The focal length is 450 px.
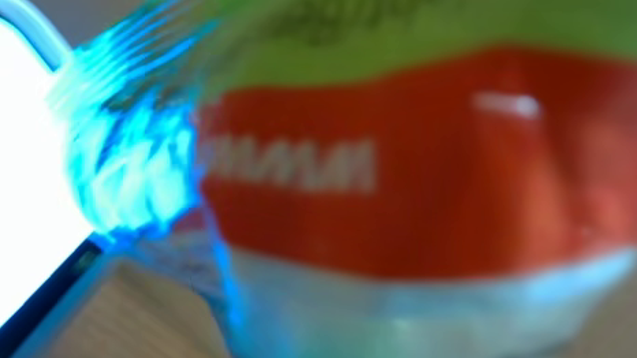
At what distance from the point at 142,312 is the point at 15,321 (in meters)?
0.155

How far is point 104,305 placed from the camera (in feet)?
0.735

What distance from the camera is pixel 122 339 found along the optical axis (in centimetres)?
22.4

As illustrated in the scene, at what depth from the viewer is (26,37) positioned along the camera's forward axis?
124 mm

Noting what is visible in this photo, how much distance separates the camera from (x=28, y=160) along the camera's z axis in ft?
0.375

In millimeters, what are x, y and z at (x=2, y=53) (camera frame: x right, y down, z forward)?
(-83, -33, 116)

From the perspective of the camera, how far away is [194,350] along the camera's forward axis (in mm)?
272

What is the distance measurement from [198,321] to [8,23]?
21.7 cm

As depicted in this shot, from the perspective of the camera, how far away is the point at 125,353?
0.221 m

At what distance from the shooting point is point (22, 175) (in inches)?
4.38

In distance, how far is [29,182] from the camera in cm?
11.3

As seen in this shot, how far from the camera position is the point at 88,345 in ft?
0.666

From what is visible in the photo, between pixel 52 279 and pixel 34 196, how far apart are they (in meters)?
0.022

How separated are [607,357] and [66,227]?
1.274 ft

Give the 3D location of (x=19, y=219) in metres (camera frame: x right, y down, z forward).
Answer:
(-0.074, 0.010, 0.108)

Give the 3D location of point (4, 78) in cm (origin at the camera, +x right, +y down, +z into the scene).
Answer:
(-8.2, -2.6, 11.5)
